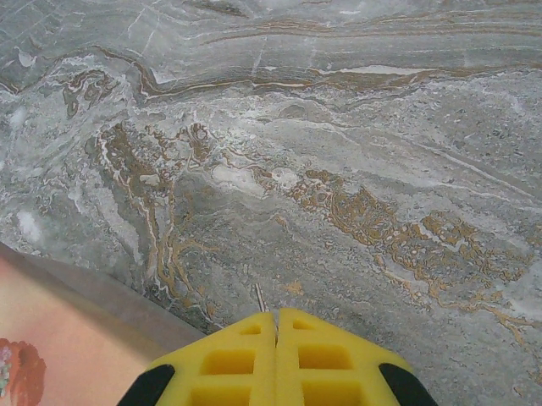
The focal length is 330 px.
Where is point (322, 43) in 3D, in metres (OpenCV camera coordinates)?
(0.035, -0.113, 0.233)

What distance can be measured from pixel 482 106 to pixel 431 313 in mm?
121

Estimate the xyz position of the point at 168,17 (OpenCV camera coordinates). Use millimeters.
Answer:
(-90, -162, 284)

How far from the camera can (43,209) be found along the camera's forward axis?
237mm

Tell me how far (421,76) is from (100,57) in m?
0.260

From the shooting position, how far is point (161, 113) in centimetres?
24.4

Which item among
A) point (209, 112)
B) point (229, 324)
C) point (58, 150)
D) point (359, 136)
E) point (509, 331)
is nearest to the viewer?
point (509, 331)

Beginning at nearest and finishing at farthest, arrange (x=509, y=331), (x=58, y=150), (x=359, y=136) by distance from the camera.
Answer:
(x=509, y=331), (x=359, y=136), (x=58, y=150)

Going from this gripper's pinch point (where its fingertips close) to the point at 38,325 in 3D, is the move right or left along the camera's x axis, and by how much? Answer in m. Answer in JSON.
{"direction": "left", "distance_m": 0.080}

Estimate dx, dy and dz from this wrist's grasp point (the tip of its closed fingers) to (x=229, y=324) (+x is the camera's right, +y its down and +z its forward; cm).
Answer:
(-2.4, 2.9, 8.3)

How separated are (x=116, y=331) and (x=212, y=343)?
0.051 metres

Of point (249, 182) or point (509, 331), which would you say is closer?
point (509, 331)

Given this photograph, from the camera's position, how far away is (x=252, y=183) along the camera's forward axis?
0.204 metres

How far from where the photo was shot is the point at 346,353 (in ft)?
0.225

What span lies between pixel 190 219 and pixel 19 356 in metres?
0.111

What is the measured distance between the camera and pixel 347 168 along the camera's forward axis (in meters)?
0.193

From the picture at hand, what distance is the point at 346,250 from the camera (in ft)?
0.577

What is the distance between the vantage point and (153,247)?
20.4 cm

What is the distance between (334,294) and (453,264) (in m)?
0.060

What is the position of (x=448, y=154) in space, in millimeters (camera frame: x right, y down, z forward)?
(98, -27, 182)

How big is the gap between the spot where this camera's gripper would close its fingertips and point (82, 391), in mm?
61

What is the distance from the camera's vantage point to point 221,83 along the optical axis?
241 mm

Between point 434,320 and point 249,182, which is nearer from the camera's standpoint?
point 434,320

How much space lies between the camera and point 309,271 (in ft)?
0.580

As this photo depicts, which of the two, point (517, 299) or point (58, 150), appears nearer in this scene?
point (517, 299)

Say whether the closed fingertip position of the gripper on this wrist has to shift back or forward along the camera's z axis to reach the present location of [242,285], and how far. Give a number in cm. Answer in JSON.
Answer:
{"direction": "forward", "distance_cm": 8.9}

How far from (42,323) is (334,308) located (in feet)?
0.404
